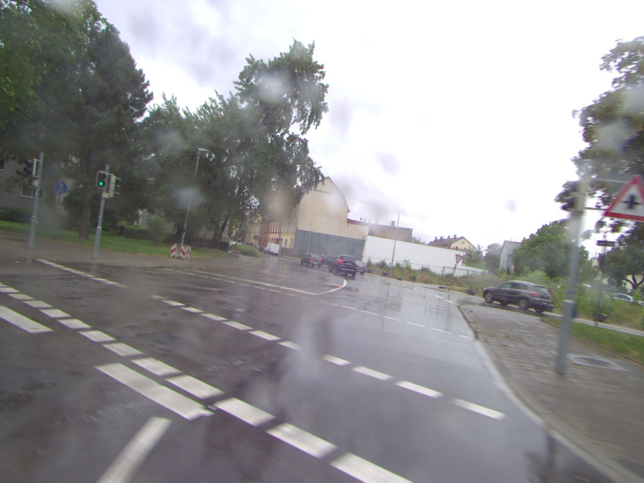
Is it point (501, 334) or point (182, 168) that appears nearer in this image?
point (501, 334)

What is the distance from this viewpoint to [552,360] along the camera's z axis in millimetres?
7390

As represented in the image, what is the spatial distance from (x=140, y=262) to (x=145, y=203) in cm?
799

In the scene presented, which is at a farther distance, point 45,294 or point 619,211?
point 45,294

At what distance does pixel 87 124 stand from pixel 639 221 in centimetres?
2281

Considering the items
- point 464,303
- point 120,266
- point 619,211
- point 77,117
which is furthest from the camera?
point 77,117

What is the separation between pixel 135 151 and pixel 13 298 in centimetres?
1674

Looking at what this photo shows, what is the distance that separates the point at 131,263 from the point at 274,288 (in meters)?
6.43

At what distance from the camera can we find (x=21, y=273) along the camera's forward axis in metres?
9.89

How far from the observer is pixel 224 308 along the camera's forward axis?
839 centimetres

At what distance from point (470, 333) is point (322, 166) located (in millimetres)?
31497

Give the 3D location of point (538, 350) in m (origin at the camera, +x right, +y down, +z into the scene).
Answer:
(4.62, 2.24, 8.19)

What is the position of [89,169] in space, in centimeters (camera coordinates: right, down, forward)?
(-1379, -413, 2454)

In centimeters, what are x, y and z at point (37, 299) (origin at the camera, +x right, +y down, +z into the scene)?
(-486, 96, 703)

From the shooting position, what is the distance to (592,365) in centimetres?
687

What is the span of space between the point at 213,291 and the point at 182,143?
90.2 feet

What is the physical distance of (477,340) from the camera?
9451mm

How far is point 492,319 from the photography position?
13128 mm

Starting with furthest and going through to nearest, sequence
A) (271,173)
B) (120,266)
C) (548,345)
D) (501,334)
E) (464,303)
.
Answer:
(271,173), (464,303), (120,266), (501,334), (548,345)

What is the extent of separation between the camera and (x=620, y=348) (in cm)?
887

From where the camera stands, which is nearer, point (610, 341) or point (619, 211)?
point (619, 211)

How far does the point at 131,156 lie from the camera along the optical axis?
2086 centimetres

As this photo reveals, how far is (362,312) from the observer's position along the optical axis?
35.4ft
